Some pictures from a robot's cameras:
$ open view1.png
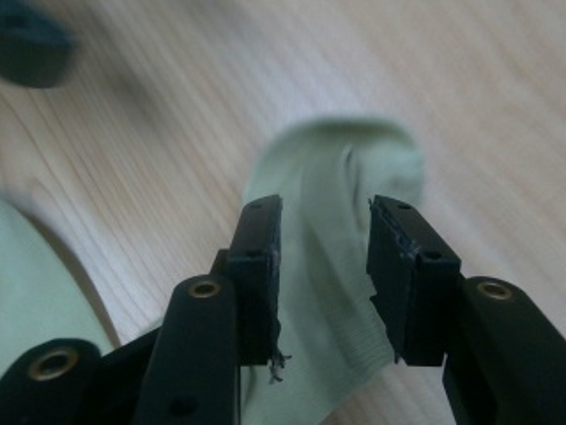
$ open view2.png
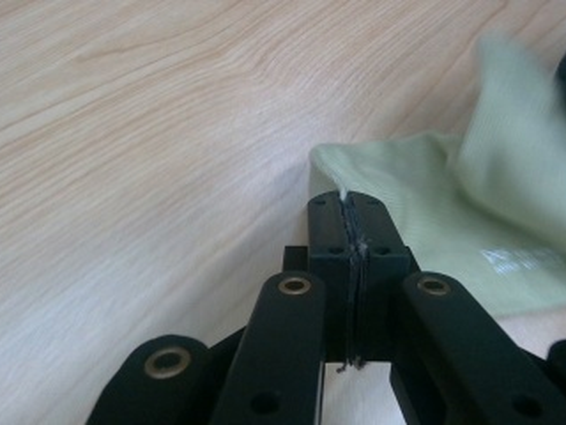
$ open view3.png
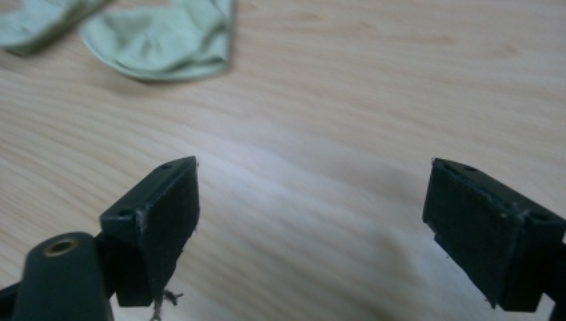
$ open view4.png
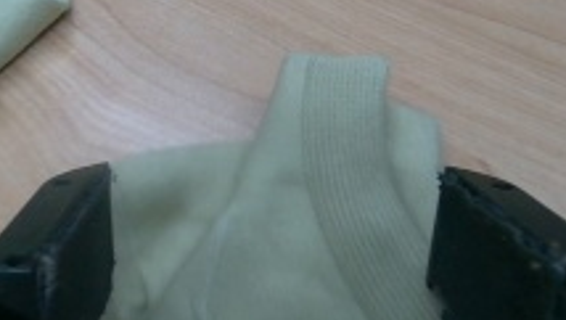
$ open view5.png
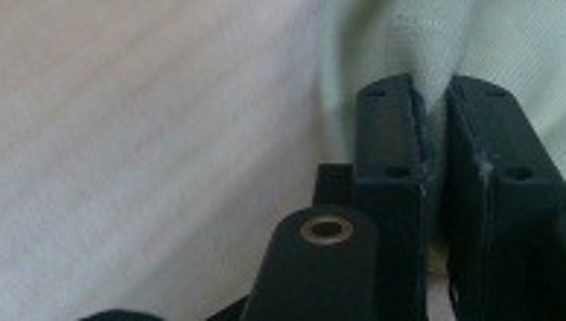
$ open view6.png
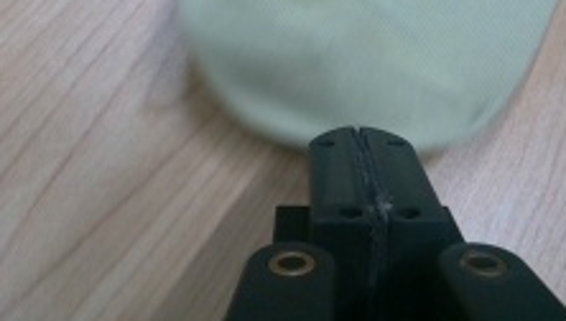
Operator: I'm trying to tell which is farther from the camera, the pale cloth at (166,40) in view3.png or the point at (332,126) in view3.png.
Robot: That's the pale cloth at (166,40) in view3.png.
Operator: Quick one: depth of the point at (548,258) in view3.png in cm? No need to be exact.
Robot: The depth is 6 centimetres.
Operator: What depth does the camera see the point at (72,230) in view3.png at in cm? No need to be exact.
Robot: Estimated at 13 centimetres.
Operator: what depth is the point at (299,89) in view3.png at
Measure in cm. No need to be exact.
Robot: Somewhere near 16 centimetres.
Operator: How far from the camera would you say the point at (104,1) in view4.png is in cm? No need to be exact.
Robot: Estimated at 17 centimetres.
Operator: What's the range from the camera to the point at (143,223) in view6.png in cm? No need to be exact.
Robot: The camera is 10 centimetres from the point at (143,223) in view6.png.
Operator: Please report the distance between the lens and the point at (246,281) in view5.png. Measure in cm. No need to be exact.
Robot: Roughly 12 centimetres.
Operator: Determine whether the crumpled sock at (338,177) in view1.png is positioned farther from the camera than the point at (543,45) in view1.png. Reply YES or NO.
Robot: NO
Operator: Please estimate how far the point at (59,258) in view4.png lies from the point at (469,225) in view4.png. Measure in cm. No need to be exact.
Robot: roughly 6 centimetres
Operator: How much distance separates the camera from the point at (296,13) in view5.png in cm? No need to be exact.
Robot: Looks like 13 centimetres.
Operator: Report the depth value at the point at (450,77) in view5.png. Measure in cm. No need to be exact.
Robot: Roughly 10 centimetres.
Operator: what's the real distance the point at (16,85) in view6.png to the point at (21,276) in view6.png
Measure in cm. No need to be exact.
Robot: About 4 centimetres, straight-line.
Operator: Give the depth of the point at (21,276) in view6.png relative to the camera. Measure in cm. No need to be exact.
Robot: Its depth is about 9 centimetres.
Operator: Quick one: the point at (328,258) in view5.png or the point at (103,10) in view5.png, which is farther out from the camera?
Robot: The point at (103,10) in view5.png is farther.
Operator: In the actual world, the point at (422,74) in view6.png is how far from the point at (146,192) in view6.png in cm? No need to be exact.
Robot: Best guess: 6 centimetres.
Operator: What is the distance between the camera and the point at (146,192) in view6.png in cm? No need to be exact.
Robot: Looks like 10 centimetres.
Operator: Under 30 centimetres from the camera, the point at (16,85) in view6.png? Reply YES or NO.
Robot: YES
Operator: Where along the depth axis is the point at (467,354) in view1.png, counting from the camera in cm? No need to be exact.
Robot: Close to 6 centimetres.
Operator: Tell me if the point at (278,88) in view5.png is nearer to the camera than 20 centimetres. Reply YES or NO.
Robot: YES
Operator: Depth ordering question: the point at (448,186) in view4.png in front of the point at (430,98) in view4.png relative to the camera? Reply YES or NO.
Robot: YES
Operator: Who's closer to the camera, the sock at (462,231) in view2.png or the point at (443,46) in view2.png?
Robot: The nearer one is the sock at (462,231) in view2.png.
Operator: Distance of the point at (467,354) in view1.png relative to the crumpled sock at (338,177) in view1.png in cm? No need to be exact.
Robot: About 9 centimetres.
